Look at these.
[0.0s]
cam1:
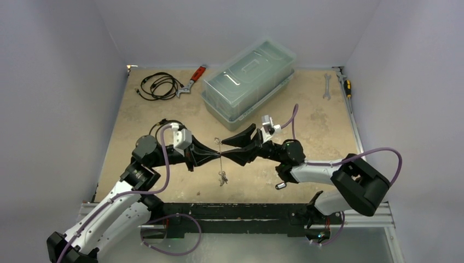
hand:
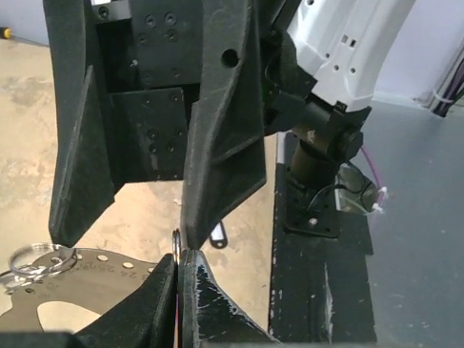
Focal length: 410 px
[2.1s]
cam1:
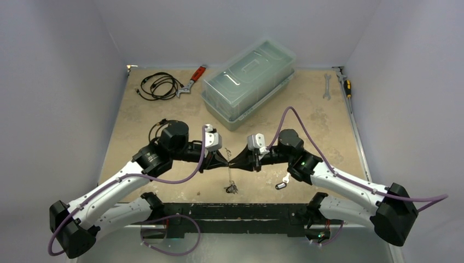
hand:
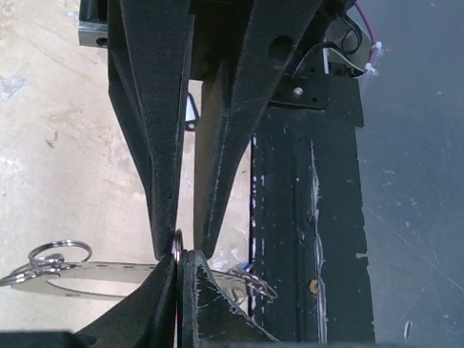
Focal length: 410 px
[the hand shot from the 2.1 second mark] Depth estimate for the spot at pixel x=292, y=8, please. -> approx. 4.5 inches
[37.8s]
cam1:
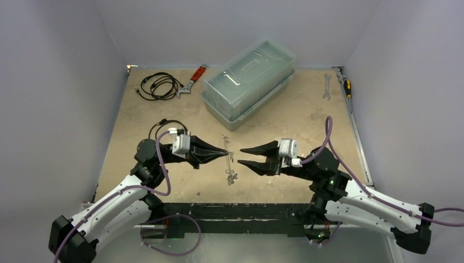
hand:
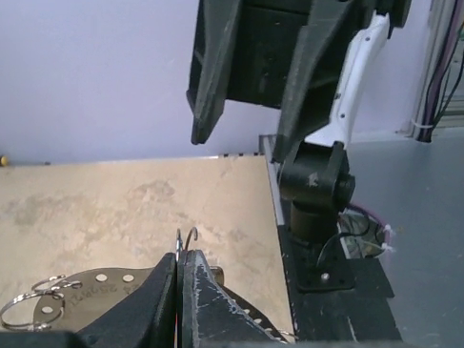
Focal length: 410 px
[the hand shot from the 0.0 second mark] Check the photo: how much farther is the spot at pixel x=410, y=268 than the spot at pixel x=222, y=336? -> approx. 16.8 inches
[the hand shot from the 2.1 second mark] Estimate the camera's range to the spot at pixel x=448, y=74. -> approx. 20.5 inches
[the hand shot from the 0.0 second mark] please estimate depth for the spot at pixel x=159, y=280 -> approx. 4.3 inches
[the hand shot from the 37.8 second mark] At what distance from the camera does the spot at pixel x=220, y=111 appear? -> approx. 7.1 inches
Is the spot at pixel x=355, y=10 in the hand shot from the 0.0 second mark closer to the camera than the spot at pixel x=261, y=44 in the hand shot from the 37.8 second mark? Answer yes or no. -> no
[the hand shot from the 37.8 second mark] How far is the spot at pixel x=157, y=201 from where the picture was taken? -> approx. 26.7 inches
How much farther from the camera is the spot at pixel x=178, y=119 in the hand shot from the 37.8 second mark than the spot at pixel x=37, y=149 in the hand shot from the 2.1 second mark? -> 16.5 inches
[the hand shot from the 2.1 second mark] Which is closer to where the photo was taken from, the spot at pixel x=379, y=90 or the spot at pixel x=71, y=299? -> the spot at pixel x=71, y=299
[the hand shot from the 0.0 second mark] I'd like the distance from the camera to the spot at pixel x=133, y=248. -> approx. 18.1 inches
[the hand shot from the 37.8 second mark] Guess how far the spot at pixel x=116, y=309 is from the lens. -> approx. 3.5 inches
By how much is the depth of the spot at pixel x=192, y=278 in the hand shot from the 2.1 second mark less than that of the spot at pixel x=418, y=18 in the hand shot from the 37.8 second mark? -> 23.1 inches
